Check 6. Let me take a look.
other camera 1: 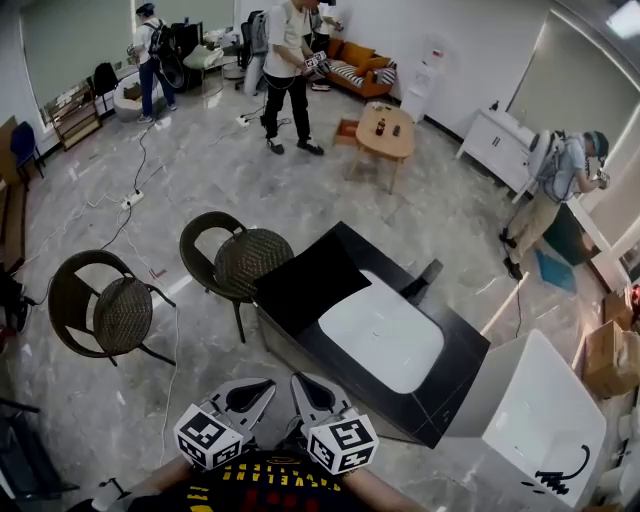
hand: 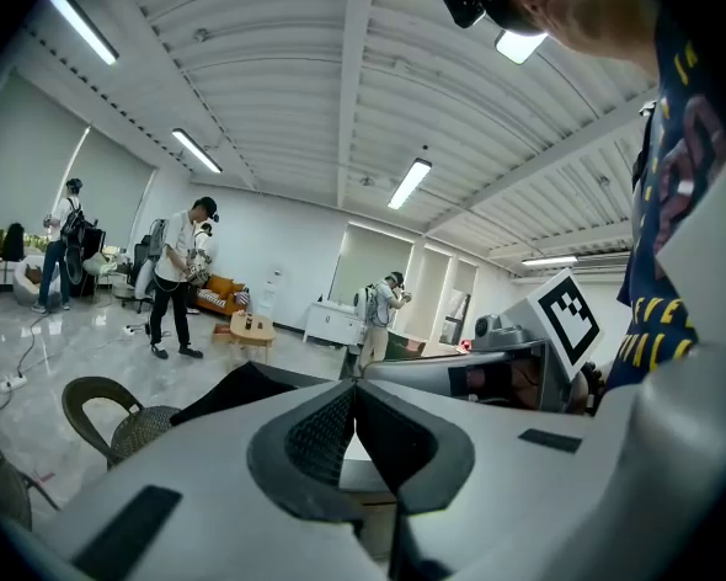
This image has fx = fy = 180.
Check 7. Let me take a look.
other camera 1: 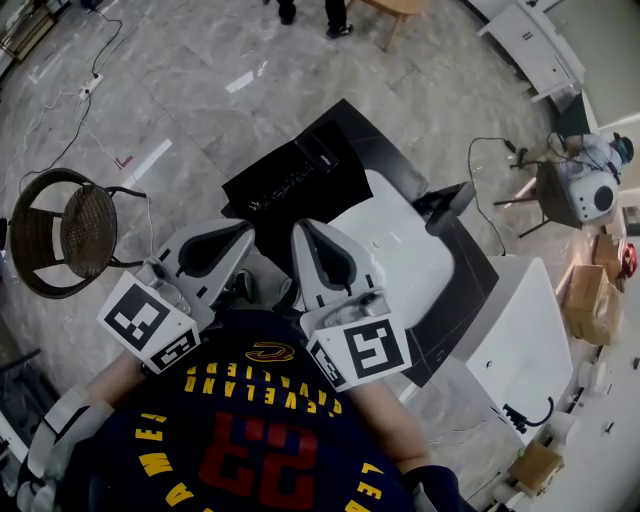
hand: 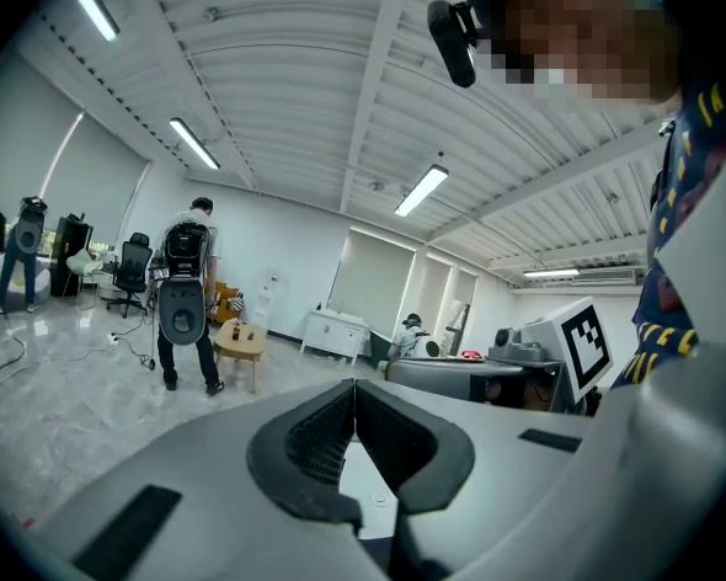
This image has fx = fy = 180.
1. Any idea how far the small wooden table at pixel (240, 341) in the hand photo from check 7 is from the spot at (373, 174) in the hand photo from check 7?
My estimate is 2.58 m.
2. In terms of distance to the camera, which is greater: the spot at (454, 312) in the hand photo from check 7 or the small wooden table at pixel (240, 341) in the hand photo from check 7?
The spot at (454, 312) in the hand photo from check 7 is the farther one.
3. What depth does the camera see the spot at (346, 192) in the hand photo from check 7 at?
2.84 m or so.
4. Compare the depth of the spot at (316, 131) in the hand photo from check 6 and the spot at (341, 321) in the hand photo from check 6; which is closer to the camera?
The spot at (316, 131) in the hand photo from check 6 is the nearer one.
